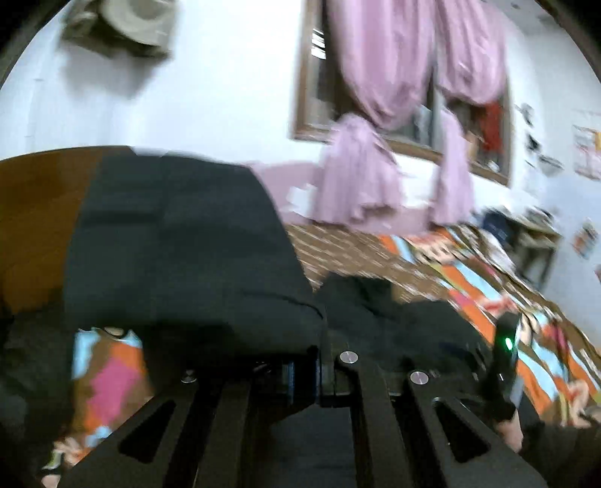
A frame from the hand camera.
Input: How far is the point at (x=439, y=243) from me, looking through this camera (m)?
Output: Depth: 1.083 metres.
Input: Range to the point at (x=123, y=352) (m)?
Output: I'd estimate 0.338 metres.
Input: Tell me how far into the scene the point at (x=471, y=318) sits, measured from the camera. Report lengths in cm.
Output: 46.2 centimetres.
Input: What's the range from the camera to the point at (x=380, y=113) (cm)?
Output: Around 102.3 centimetres.
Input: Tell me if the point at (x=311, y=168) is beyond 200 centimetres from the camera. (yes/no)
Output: No
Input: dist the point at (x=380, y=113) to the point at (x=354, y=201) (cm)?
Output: That's roughly 53.1 centimetres.
